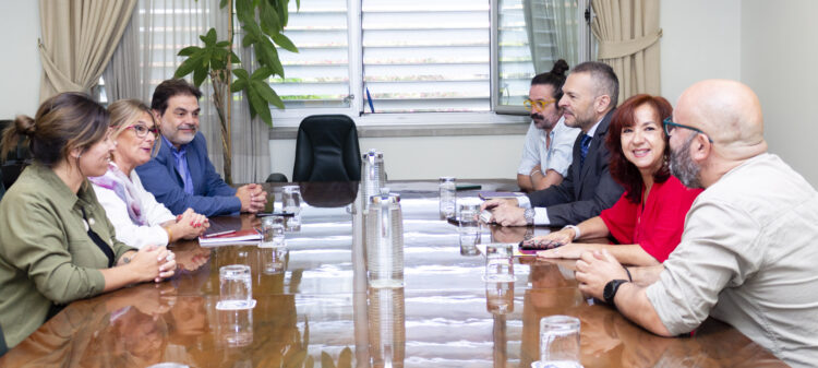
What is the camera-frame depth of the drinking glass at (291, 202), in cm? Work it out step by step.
Edge pixels: (294, 185), (294, 215)
True span across the line of sight ≈ 12.1 cm
Apparent span = 215 - 185 = 30 px
Focal length ≈ 770 px
Depth = focal length * true span / apparent span = 770 * 12.1 / 30 = 310.6 cm
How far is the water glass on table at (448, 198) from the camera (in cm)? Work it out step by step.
Edge pixels: (447, 177), (448, 218)
True span across the line of sight ≈ 18.0 cm
Apparent span = sqrt((448 - 447)^2 + (218 - 177)^2) = 41 px
Depth = focal length * true span / apparent span = 770 * 18.0 / 41 = 338.0 cm
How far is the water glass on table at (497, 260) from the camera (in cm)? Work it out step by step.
Edge pixels: (499, 243), (499, 282)
True span across the line of sight ≈ 9.9 cm
Apparent span = 282 - 243 = 39 px
Depth = focal length * true span / apparent span = 770 * 9.9 / 39 = 195.5 cm
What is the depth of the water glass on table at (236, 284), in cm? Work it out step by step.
Edge pixels: (235, 264), (235, 310)
True span across the line of sight ≈ 10.6 cm
Apparent span = 310 - 264 = 46 px
Depth = focal length * true span / apparent span = 770 * 10.6 / 46 = 177.4 cm
